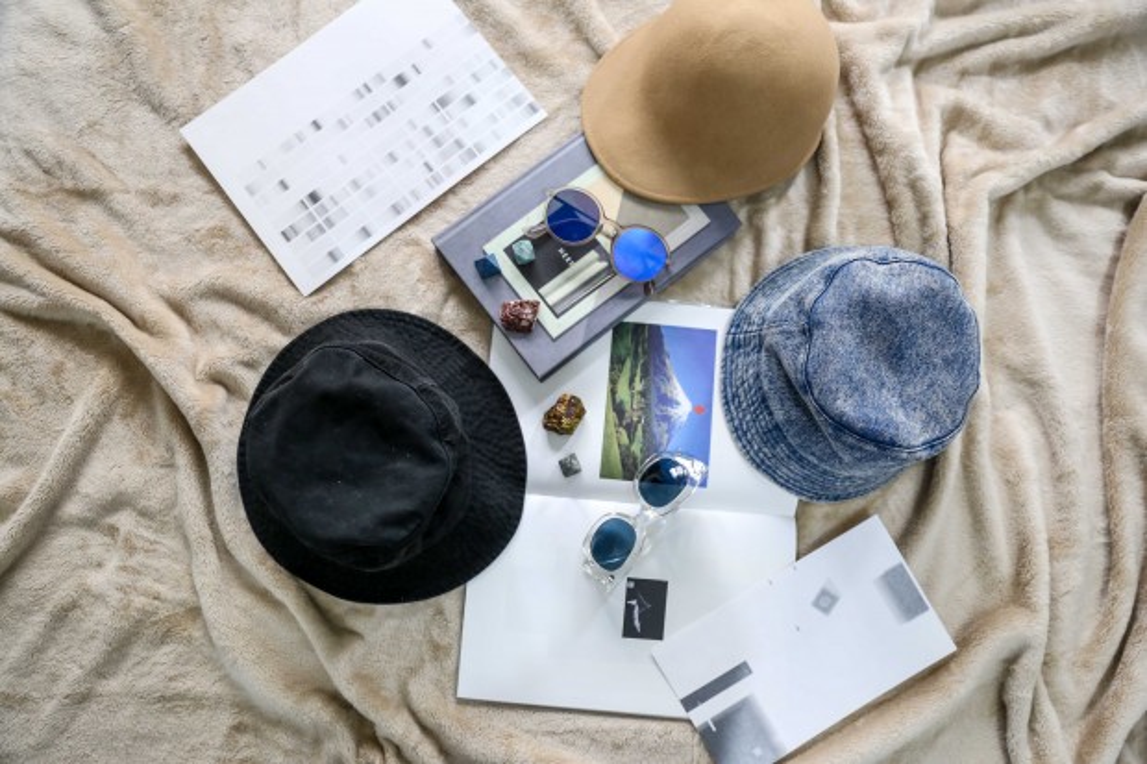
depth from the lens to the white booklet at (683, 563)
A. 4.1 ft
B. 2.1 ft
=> A. 4.1 ft
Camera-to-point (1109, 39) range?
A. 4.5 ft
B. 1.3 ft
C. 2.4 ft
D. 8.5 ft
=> A. 4.5 ft
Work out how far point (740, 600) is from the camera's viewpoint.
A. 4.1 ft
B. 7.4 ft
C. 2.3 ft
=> A. 4.1 ft
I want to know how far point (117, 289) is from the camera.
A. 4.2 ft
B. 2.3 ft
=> A. 4.2 ft
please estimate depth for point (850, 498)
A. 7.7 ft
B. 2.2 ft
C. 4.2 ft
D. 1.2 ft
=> C. 4.2 ft
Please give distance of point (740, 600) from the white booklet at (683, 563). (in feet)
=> 0.2 ft
